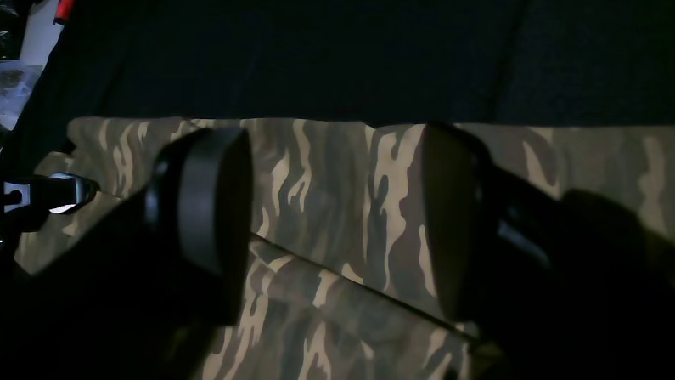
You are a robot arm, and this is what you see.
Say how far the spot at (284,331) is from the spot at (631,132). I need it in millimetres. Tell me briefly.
Straight-line distance, the spot at (284,331) to the spot at (631,132): 219mm.
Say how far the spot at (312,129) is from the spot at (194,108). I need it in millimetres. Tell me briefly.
Straight-line distance, the spot at (312,129) to the spot at (194,108): 132mm.
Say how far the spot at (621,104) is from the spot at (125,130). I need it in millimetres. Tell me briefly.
Straight-line distance, the spot at (621,104) to the spot at (125,130): 380mm.
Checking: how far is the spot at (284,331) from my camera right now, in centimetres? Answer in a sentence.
The z-distance from the camera to the spot at (284,331) is 28.5cm.
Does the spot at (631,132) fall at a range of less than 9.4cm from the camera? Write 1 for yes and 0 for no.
0
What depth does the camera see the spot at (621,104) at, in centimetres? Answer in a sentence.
In camera coordinates, the spot at (621,104) has a depth of 25.4cm.
